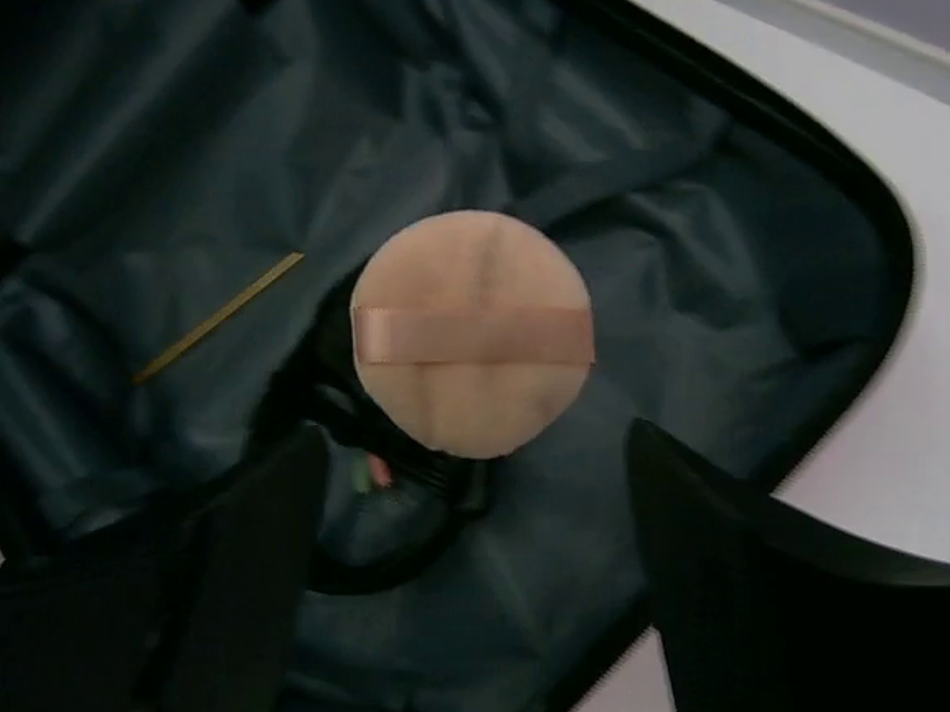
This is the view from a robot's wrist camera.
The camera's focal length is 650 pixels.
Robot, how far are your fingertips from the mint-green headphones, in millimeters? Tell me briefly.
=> No mint-green headphones in view, so I can't say.
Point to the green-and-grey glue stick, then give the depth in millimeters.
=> I'd need a view that shows the green-and-grey glue stick, and this one doesn't.
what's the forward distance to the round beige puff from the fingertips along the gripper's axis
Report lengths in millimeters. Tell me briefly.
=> That'd be 32 mm.
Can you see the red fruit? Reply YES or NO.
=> NO
